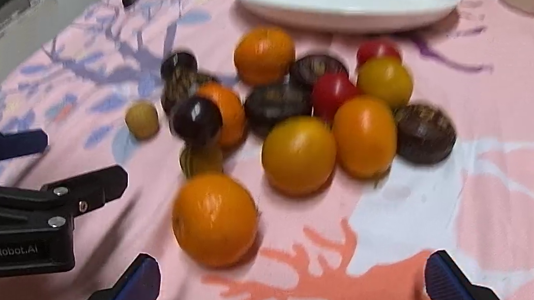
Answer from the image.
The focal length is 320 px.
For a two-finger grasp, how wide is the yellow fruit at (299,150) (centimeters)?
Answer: Around 3.6 centimetres across.
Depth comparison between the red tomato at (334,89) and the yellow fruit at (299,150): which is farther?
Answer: The red tomato, I'd say.
